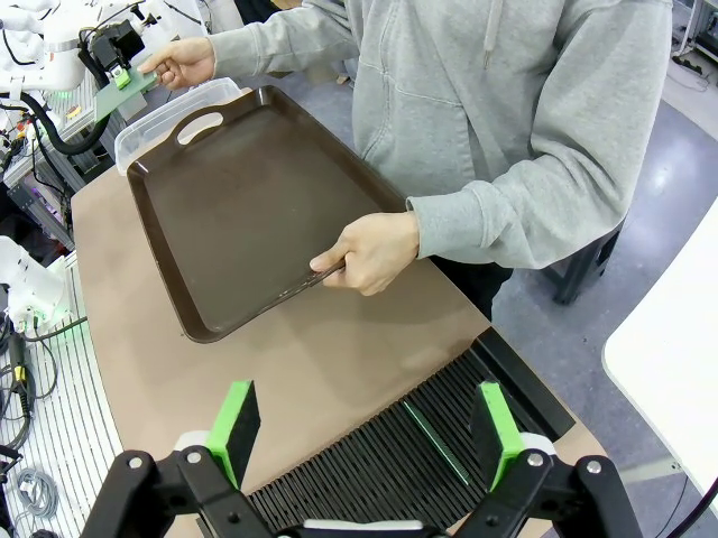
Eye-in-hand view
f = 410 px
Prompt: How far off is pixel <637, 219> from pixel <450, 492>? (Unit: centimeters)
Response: 178.8 centimeters.

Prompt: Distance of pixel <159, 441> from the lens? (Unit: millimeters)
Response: 543 millimeters.

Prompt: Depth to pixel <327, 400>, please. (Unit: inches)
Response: 21.7 inches.

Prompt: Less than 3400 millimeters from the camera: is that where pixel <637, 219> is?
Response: Yes.

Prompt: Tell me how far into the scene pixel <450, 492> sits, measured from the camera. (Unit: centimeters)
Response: 44.7 centimeters.

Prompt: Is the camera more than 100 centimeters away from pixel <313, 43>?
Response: No.

